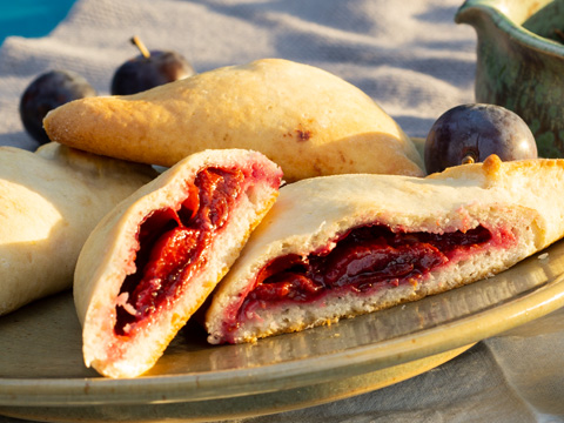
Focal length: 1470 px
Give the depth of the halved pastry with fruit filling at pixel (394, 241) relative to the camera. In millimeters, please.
Roughly 456 mm.
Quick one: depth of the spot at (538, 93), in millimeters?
Roughly 575 mm.
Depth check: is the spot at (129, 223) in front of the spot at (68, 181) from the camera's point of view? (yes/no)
Yes.
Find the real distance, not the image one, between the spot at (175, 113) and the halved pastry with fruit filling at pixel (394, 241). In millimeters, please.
Roughly 97 mm.
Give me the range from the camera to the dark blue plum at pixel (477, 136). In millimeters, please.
Roughly 505 mm.
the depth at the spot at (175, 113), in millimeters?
Roughly 498 mm.
